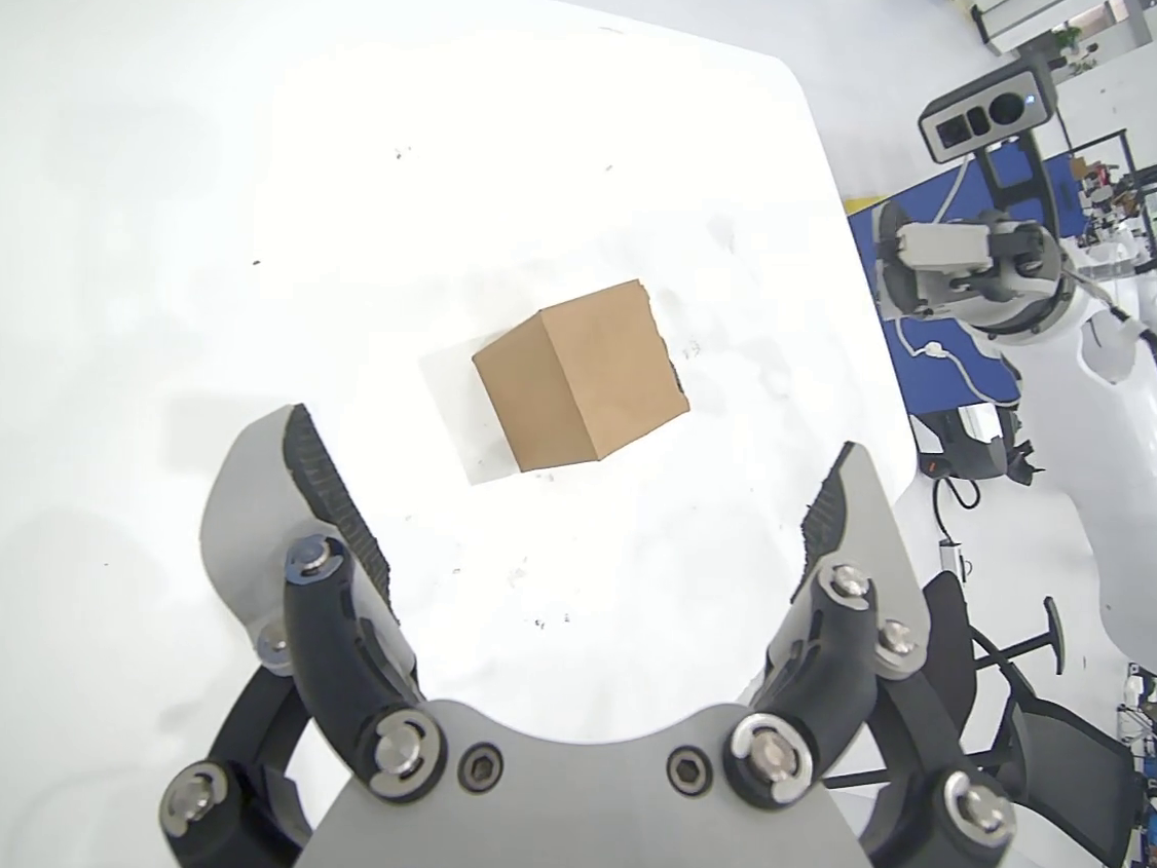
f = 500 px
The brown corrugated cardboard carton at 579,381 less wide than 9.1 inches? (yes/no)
yes

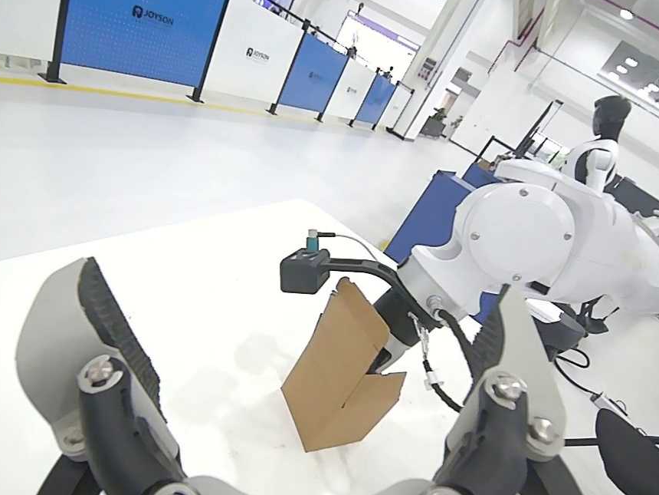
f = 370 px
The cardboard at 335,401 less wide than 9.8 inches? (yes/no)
yes

